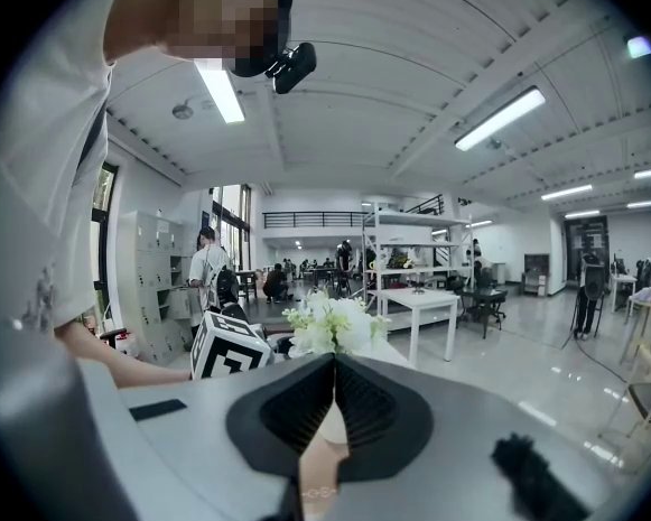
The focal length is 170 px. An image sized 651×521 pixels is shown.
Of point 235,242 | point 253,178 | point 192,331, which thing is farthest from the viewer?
point 235,242

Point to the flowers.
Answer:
(332, 325)

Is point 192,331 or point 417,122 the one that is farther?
point 192,331

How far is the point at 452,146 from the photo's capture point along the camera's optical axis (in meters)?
1.948

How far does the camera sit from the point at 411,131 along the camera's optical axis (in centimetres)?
184.9

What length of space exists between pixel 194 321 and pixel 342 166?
11.564 ft

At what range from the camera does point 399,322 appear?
2.524 meters

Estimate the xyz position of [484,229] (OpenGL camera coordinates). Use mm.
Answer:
(4726, 1019, -3860)

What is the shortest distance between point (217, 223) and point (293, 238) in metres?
2.108

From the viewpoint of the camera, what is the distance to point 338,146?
2.315 meters

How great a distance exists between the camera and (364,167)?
2.833 meters

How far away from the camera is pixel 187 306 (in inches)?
81.07

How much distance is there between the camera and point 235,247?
4.583m

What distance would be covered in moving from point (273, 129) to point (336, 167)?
137.2 cm

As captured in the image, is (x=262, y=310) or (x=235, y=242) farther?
(x=235, y=242)

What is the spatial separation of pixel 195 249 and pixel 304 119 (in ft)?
9.193

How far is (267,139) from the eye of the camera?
208.5 cm

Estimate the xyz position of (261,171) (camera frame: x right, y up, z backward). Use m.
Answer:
(-1.089, 1.505, -2.646)
